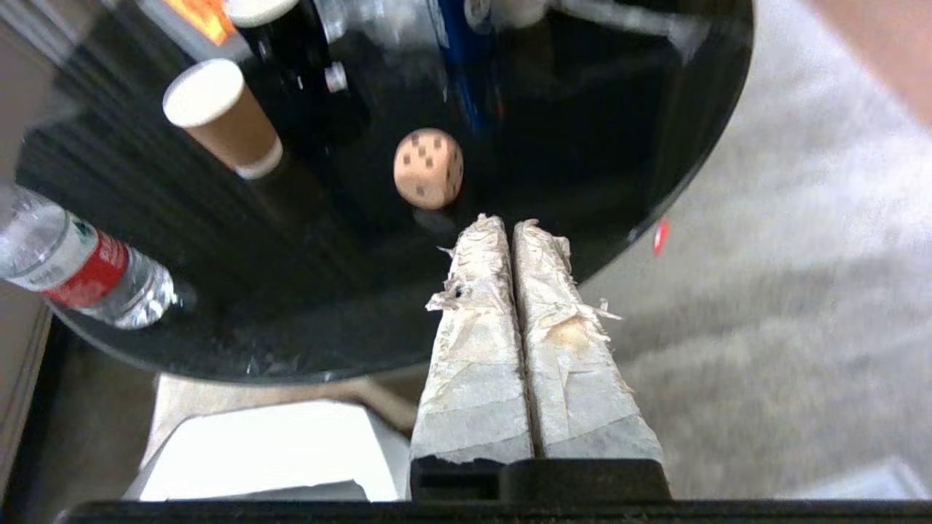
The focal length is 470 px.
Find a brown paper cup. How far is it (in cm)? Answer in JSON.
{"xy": [212, 108], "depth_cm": 44.4}
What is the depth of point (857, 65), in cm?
96.2
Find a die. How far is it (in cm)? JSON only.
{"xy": [428, 153], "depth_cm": 41.9}
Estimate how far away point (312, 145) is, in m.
0.530
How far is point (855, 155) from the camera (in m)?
0.871
